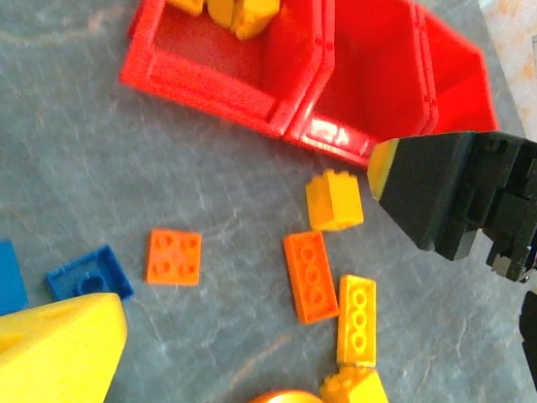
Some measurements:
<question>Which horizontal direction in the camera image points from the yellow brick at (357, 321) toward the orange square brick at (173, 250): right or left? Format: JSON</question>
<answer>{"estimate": "left"}</answer>
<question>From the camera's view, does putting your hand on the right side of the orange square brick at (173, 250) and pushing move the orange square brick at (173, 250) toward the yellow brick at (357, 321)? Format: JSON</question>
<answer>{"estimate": "no"}</answer>
